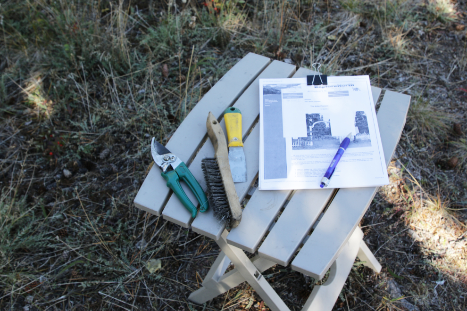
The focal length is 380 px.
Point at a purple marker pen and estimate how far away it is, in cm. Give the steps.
Position in the image: (335, 161)
Edges: (321, 187), (350, 133)
Apparent size = √((350 - 321)² + (187 - 133)²) = 61 px
Real size ≈ 11.3 cm
Distance from the camera = focal length · real size / apparent size = 380 · 11.3 / 61 = 70.4 cm
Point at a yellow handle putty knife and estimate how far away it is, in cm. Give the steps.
Position in the image: (235, 143)
Edges: (231, 107), (239, 181)
Apparent size = √((239 - 231)² + (181 - 107)²) = 74 px
Real size ≈ 14.5 cm
Distance from the camera = focal length · real size / apparent size = 380 · 14.5 / 74 = 74.5 cm
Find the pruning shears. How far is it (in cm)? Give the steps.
Position in the image: (177, 175)
Edges: (152, 141), (204, 211)
Apparent size = √((204 - 152)² + (211 - 141)²) = 87 px
Real size ≈ 16.2 cm
Distance from the camera = focal length · real size / apparent size = 380 · 16.2 / 87 = 70.8 cm
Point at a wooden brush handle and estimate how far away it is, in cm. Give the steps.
Position in the image: (224, 167)
Edges: (210, 112), (237, 225)
Apparent size = √((237 - 210)² + (225 - 112)²) = 116 px
Real size ≈ 21.2 cm
Distance from the camera = focal length · real size / apparent size = 380 · 21.2 / 116 = 69.4 cm
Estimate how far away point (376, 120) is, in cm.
76.2
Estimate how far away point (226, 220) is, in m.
0.655
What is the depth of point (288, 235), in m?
0.648
